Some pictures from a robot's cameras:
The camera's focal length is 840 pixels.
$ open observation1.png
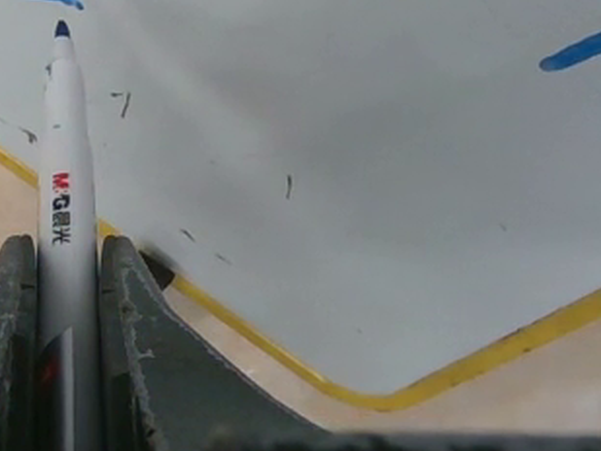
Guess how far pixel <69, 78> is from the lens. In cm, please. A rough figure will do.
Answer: Pixel <69, 78> sits about 16 cm away.
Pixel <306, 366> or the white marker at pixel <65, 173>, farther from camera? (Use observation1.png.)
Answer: Pixel <306, 366> sits farther back.
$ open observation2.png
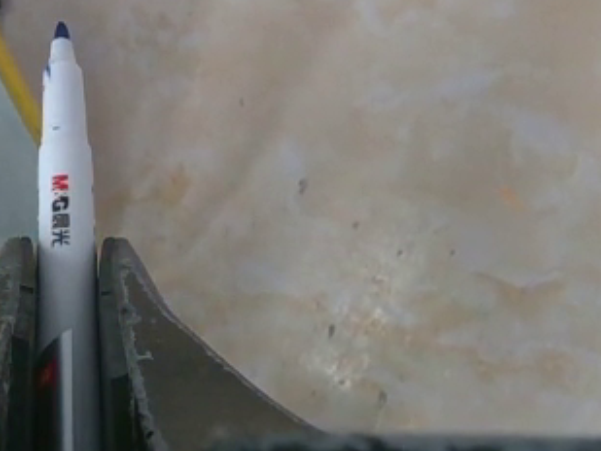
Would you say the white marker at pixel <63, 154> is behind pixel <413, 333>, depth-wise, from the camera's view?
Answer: nope
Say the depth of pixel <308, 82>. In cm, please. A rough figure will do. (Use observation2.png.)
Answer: 35 cm.
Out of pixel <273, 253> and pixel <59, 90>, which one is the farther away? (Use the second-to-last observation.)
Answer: Probably pixel <273, 253>.
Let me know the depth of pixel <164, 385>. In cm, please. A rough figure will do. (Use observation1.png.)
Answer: Estimated at 8 cm.
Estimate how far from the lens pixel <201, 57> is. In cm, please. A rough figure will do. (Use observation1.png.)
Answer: Roughly 19 cm.
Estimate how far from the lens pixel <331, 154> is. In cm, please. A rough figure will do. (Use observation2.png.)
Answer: That's 34 cm.
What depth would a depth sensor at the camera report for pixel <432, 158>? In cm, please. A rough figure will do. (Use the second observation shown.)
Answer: Somewhere near 33 cm.
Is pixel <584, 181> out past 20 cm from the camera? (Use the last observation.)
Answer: yep
